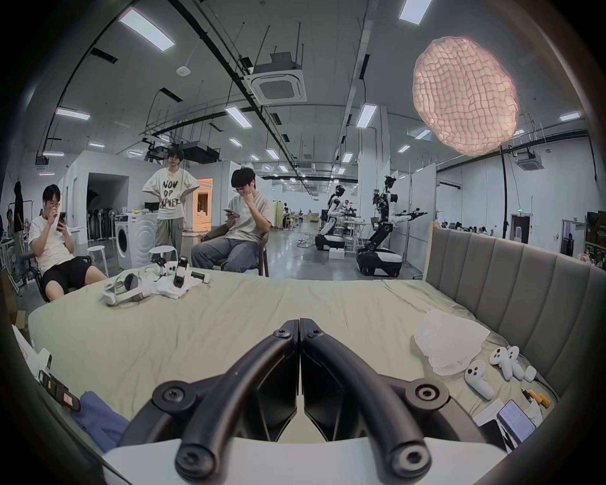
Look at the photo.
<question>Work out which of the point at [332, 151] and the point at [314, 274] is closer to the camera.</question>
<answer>point at [314, 274]</answer>
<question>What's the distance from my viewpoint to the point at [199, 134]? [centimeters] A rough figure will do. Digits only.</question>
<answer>573</answer>
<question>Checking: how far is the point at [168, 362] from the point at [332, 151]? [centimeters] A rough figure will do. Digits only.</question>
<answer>862</answer>
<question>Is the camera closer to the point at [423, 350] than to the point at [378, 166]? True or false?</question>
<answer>True.</answer>
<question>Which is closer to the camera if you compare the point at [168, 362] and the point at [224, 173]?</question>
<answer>point at [168, 362]</answer>
